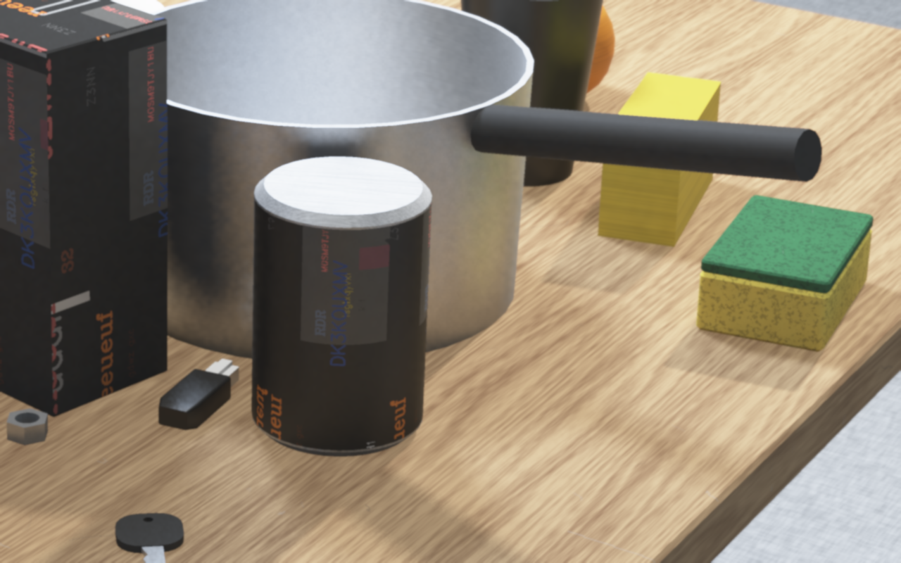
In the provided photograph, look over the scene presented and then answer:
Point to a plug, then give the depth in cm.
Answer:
(198, 396), 115.6 cm

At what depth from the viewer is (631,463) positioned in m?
1.141

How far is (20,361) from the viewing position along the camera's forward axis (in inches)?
45.74

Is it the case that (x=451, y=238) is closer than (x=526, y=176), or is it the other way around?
(x=451, y=238)

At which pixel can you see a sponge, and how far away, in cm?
[784, 272], 124.6 cm

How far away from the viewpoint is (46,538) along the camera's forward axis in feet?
3.481

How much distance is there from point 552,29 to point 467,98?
0.078 m

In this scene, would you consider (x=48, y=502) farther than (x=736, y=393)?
No

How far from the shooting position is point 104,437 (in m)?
1.143

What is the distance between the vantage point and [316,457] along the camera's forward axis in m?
1.134

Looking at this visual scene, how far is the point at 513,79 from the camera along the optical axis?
51.03 inches

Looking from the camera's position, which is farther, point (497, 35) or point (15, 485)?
point (497, 35)

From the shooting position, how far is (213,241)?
1.204 m

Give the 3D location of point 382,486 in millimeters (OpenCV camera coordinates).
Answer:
(-28, 85, 1112)

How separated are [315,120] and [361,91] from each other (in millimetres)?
29

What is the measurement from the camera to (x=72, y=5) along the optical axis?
3.774 ft

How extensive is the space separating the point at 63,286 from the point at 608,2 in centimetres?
68.3

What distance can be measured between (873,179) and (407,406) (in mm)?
422

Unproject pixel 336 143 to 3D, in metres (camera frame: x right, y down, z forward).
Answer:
(-0.050, -0.060, 1.174)
